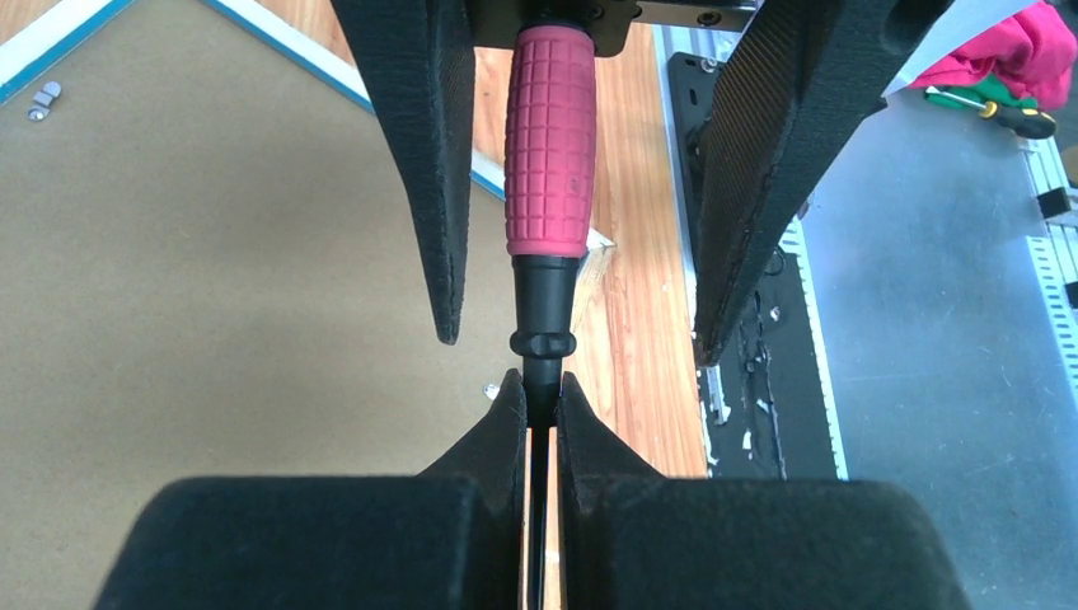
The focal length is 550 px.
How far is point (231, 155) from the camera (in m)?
0.31
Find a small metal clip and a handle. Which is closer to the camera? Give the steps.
Small metal clip: pixel (46, 95), depth ≈ 28.3 cm
Handle: pixel (552, 79), depth ≈ 12.1 cm
Depths: 12.1 < 28.3
Closer to the camera: handle
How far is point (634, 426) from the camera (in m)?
0.37
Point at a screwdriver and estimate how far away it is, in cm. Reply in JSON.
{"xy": [1027, 121], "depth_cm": 63.1}
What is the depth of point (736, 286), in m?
0.12
